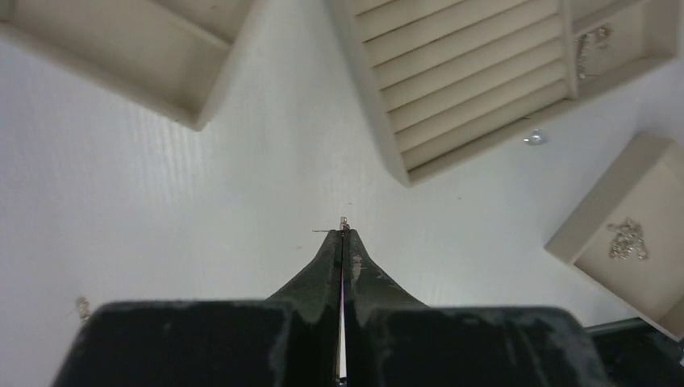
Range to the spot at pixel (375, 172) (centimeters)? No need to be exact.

26 centimeters

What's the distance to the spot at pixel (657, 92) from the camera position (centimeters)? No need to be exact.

30 centimeters

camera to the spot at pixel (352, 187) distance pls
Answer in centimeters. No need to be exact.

26 centimeters

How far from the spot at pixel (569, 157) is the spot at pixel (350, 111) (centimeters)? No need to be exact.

20 centimeters

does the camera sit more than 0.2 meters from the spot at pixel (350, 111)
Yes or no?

Yes

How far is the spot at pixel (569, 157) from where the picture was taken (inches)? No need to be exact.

12 inches

